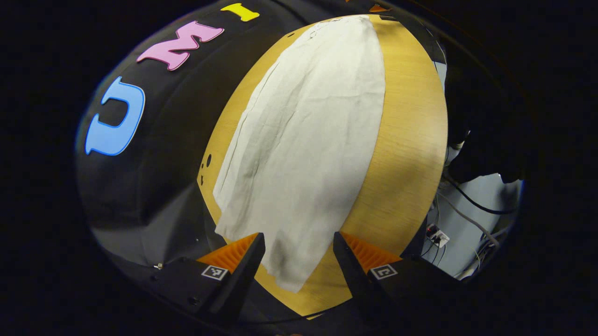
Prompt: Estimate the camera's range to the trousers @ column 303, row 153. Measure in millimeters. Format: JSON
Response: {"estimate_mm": 199}

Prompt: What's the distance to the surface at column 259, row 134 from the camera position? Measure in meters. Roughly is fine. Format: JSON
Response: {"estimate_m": 0.25}

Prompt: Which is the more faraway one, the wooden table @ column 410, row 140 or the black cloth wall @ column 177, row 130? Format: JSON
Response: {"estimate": "black cloth wall"}

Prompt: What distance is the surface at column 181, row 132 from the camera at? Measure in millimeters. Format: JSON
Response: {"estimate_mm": 457}

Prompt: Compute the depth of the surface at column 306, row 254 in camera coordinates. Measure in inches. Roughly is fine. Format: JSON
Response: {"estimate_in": 6}

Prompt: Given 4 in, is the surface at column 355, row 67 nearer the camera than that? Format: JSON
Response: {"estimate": false}

